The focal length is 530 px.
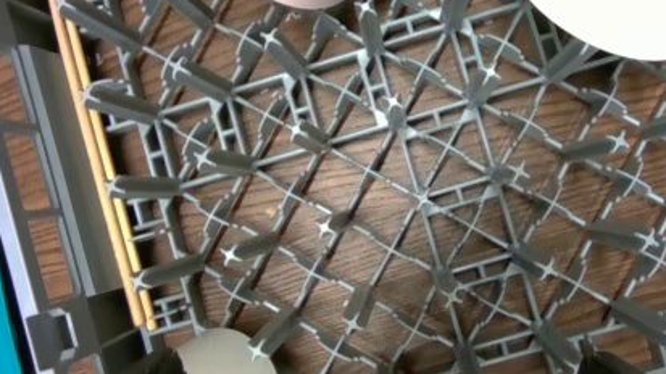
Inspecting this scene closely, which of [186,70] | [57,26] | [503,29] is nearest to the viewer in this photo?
[186,70]

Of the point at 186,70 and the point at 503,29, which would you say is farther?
the point at 503,29

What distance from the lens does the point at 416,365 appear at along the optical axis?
1.153ft

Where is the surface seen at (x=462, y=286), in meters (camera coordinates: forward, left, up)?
(0.340, -0.086, -0.066)

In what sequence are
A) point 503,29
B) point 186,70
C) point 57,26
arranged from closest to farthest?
1. point 186,70
2. point 503,29
3. point 57,26

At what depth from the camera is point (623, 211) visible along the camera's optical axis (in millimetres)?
334

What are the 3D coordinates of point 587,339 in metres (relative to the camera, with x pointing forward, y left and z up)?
(0.331, -0.169, -0.101)

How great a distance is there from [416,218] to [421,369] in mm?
103

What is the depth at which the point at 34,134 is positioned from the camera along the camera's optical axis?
1.071 ft

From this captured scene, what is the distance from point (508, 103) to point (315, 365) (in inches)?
8.71

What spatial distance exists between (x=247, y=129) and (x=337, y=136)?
64 millimetres

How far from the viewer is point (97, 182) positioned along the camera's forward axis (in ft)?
1.18

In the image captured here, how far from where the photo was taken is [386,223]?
0.36m

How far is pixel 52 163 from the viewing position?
0.33 meters

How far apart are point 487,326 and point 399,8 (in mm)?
221

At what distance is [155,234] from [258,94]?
0.12 metres

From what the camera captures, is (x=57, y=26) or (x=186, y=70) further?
(x=57, y=26)

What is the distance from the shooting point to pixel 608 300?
0.33 m

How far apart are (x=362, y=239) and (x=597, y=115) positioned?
17.4cm

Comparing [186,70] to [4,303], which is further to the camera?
[4,303]

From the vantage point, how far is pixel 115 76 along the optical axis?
38.9 centimetres

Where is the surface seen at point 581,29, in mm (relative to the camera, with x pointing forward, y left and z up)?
(254, -126, 80)

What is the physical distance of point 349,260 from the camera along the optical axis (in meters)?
0.36
